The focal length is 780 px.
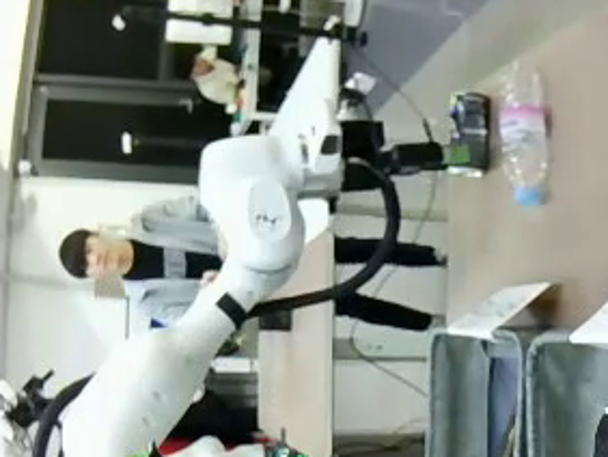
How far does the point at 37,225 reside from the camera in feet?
16.685

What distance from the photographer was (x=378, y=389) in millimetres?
2350

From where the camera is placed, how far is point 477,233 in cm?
107.3

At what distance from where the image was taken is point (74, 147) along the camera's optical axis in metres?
5.180

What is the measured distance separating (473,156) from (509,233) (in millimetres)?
131

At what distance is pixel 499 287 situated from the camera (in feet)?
3.235

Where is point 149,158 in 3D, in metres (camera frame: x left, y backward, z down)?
(1.039, -5.191, -0.475)

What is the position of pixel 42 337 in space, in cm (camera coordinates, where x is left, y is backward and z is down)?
(172.3, -490.7, 69.5)

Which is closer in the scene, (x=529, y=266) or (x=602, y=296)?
(x=602, y=296)

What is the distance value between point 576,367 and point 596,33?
36.9cm

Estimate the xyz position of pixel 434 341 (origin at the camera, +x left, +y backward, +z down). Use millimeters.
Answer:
(-165, -978, 144)

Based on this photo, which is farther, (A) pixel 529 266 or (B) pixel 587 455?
(A) pixel 529 266

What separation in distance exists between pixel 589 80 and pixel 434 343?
1.256 feet

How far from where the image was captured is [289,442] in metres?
2.119

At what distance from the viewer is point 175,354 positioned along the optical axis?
0.929 meters

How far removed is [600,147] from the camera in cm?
77.7

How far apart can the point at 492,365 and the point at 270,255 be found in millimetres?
308

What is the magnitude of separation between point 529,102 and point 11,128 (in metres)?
4.684

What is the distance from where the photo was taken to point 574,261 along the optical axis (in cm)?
80.7

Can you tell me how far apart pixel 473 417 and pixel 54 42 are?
5.023 metres
